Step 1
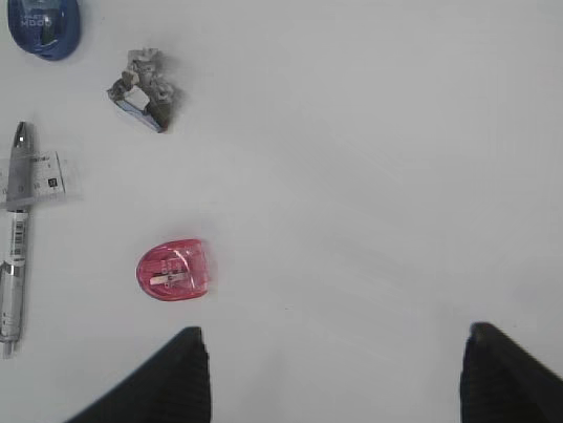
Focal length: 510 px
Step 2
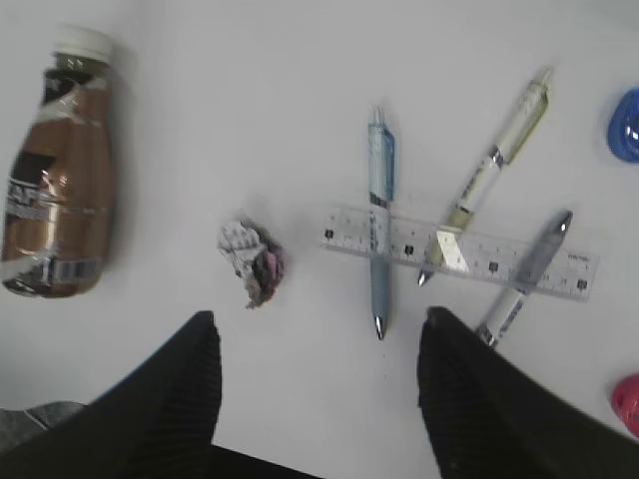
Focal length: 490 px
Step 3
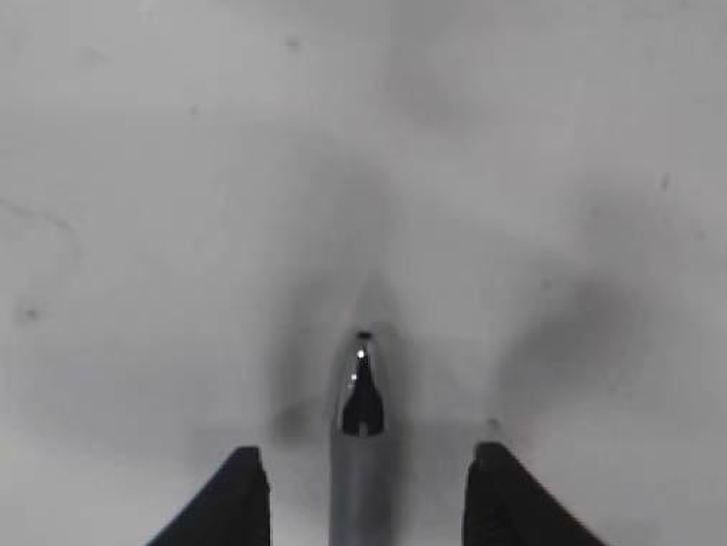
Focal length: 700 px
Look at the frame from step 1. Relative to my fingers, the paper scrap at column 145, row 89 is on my left.
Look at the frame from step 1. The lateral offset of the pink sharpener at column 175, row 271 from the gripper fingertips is 94 millimeters to the left.
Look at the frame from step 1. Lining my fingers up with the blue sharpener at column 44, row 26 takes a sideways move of 164 millimeters to the left.
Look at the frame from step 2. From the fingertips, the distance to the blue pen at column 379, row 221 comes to 186 millimeters.
